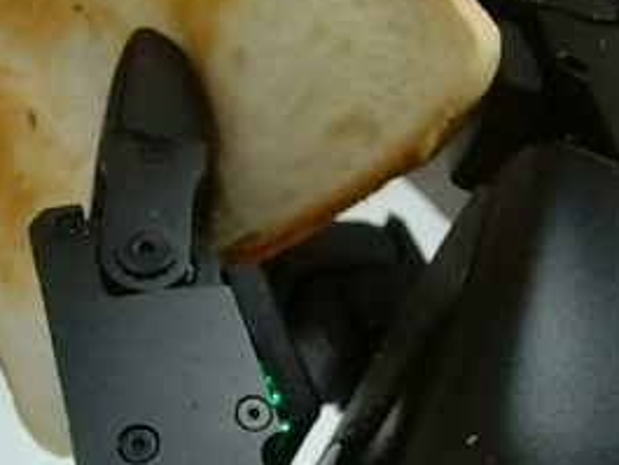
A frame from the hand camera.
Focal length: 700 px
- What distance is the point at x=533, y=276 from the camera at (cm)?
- It's roughly 6.6 centimetres from the lens.
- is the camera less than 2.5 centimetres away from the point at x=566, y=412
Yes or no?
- No.
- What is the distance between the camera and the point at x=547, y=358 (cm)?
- It's about 6.1 centimetres away.
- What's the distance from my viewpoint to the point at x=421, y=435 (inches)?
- The camera is 2.4 inches from the point at x=421, y=435.
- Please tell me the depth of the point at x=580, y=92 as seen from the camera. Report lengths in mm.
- I'd estimate 99 millimetres.
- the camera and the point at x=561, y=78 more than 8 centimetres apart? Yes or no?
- Yes.
